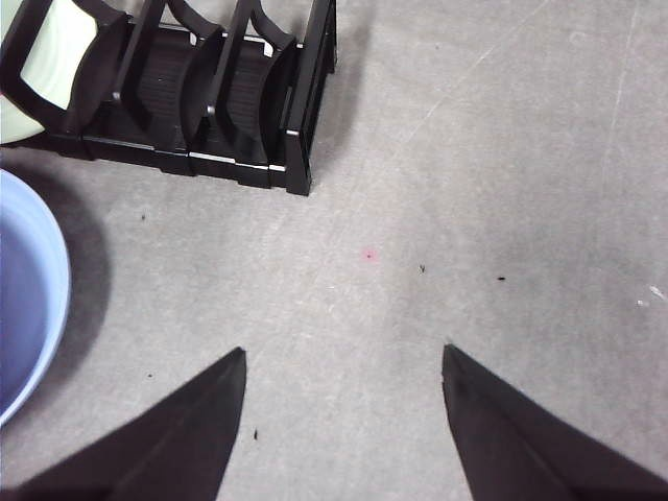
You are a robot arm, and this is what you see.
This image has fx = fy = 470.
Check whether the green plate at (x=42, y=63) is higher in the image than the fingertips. Yes.
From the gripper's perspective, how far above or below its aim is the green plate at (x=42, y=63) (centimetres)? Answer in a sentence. Viewed through the wrist-mounted camera, the green plate at (x=42, y=63) is displaced vertically from the gripper's boresight by 7.4 centimeters up.
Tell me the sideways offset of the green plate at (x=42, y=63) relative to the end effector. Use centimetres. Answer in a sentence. The TCP must translate sideways to align with the green plate at (x=42, y=63), by 20.5 centimeters left.
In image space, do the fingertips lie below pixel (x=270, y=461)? No.
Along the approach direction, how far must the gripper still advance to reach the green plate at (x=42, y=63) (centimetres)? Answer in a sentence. The forward distance from the fingertips along the gripper's axis to the green plate at (x=42, y=63) is 24.3 centimeters.
